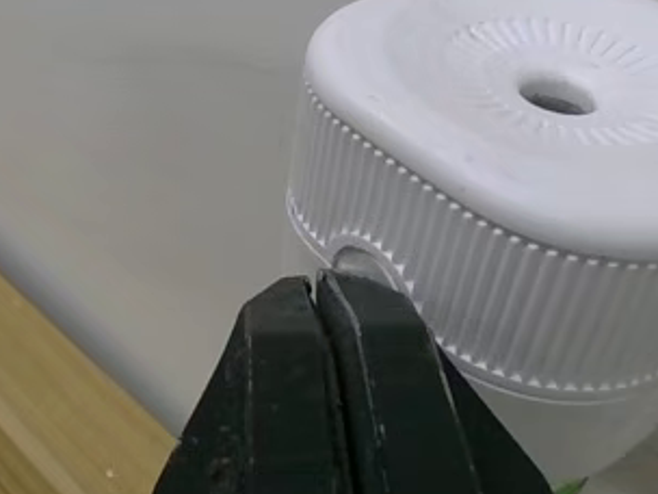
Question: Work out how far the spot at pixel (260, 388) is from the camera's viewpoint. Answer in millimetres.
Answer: 71 mm

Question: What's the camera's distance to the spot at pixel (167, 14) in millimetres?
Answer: 259 mm

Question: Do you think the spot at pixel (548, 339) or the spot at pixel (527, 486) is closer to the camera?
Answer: the spot at pixel (527, 486)

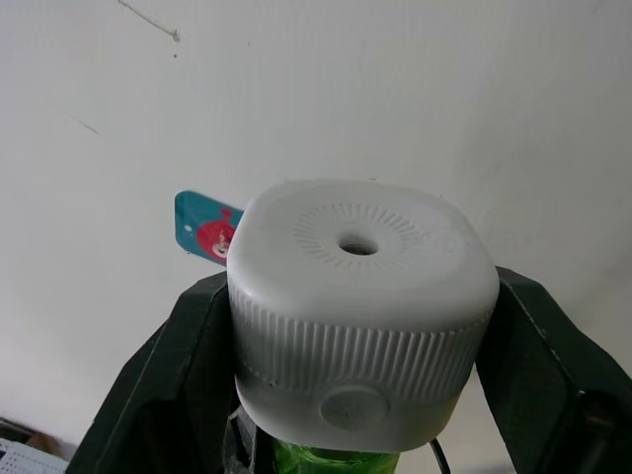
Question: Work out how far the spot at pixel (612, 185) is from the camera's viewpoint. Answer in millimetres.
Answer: 187 mm

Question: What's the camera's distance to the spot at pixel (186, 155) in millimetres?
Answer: 243 mm

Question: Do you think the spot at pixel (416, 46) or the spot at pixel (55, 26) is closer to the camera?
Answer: the spot at pixel (416, 46)

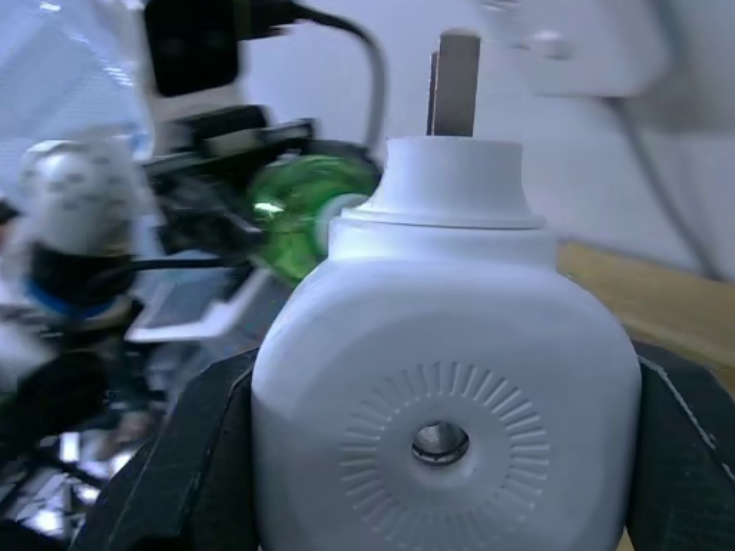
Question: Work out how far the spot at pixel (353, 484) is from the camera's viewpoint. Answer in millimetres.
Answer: 77 mm

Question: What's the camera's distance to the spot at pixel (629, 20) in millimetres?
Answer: 230 mm

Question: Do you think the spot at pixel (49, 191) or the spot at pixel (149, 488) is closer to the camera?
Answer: the spot at pixel (149, 488)

